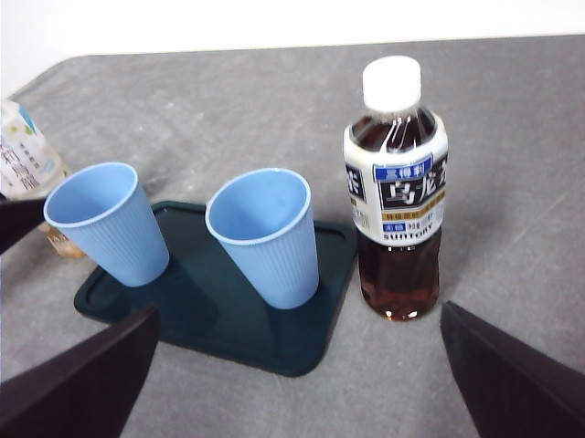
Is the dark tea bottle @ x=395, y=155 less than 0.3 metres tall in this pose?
yep

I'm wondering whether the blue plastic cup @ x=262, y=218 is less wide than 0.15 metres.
yep

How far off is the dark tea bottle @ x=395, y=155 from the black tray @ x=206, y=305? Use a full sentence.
The distance of the black tray @ x=206, y=305 from the dark tea bottle @ x=395, y=155 is about 0.242 metres.

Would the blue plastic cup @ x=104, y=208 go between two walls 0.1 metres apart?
yep

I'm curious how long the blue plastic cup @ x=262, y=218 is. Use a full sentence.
From one end to the other, the blue plastic cup @ x=262, y=218 is roughly 0.116 metres.

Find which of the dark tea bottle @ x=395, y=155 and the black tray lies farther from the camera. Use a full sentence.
Comparing the black tray and the dark tea bottle @ x=395, y=155, the more distant object is the black tray.

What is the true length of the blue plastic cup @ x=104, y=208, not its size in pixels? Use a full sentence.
Taking its longest dimension, the blue plastic cup @ x=104, y=208 measures about 0.119 metres.

